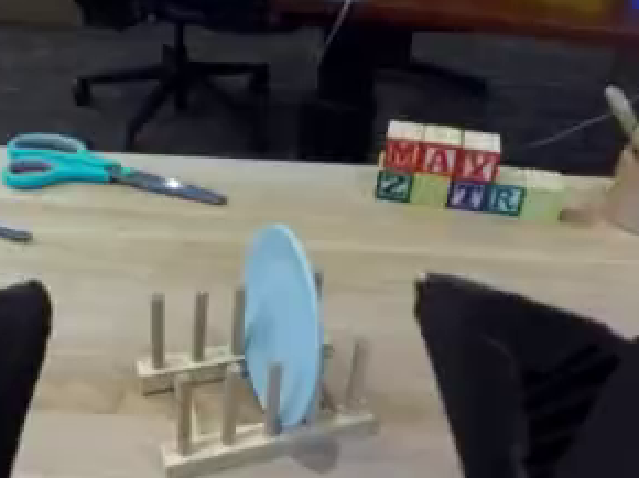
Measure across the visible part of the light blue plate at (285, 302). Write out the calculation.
Real size ~ 11.2 cm
Opposite edges: (284, 227), (284, 426)
Size in the image = 426 - 227 = 199 px
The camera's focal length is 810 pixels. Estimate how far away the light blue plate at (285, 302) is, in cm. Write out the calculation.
Depth = focal length * real size / size in the image = 810 * 11.2 / 199 = 45.6 cm
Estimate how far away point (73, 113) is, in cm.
274.4
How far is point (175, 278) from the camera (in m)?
0.59
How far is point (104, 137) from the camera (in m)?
2.62
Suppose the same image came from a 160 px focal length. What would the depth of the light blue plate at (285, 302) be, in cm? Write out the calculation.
Depth = focal length * real size / size in the image = 160 * 11.2 / 199 = 9.0 cm
